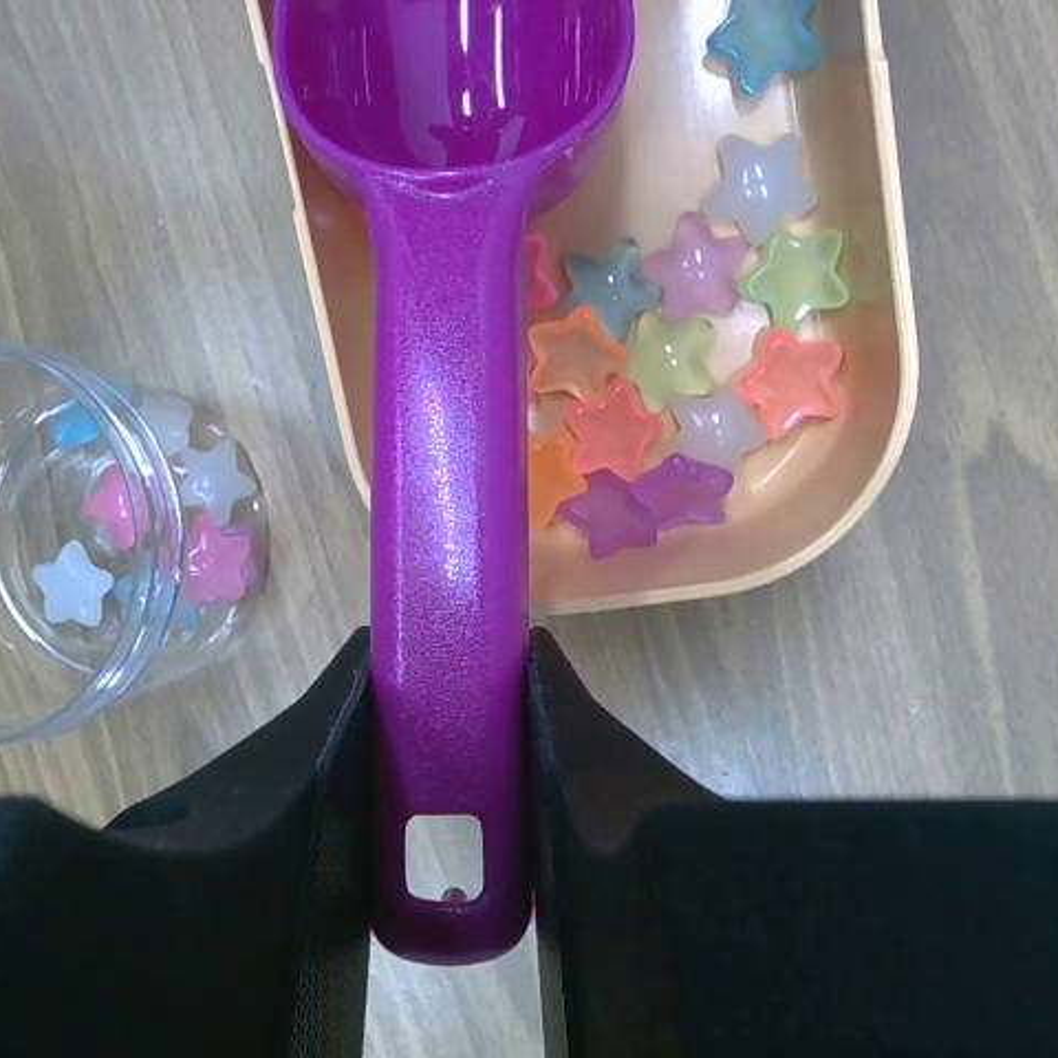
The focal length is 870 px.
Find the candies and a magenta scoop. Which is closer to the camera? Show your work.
Candies: at (662, 364), depth ≈ 18.2 cm
Magenta scoop: at (441, 397), depth ≈ 12.4 cm
Comparison: 12.4 < 18.2
Closer: magenta scoop
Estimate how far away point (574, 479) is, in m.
0.183
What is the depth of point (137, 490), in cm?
17.0
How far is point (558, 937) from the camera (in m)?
0.075
